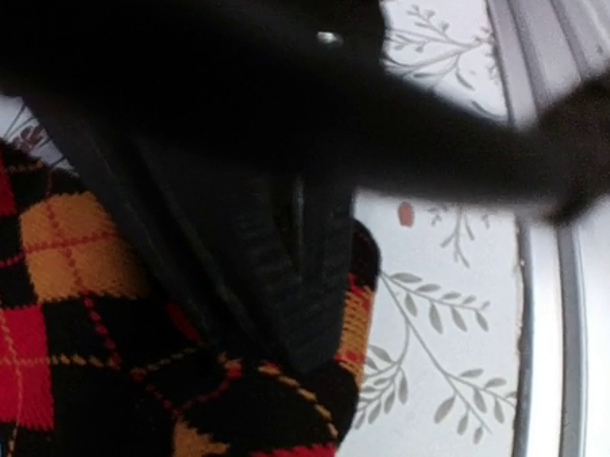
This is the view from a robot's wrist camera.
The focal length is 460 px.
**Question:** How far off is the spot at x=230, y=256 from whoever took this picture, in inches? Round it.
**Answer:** The spot at x=230, y=256 sits about 3 inches away.

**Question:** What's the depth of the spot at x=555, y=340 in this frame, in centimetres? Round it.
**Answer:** I'd estimate 12 centimetres.

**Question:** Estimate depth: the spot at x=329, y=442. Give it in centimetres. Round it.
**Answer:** It's roughly 7 centimetres from the lens.

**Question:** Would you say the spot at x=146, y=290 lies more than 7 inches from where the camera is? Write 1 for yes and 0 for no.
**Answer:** 0

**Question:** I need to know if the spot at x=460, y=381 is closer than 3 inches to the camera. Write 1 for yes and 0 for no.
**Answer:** 0

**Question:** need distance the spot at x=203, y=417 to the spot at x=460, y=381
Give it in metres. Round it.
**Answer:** I get 0.07 metres.

